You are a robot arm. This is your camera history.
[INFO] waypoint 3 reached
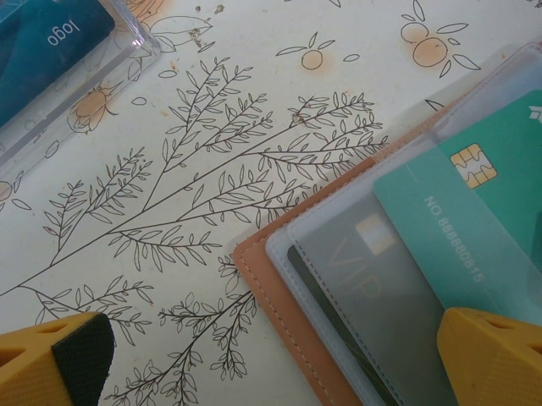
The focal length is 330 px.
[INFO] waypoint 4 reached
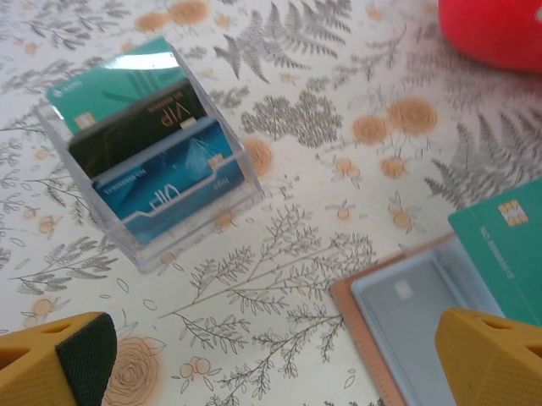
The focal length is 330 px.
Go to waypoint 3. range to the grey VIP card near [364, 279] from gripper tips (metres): 0.030
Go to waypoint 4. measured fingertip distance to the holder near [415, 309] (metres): 0.153
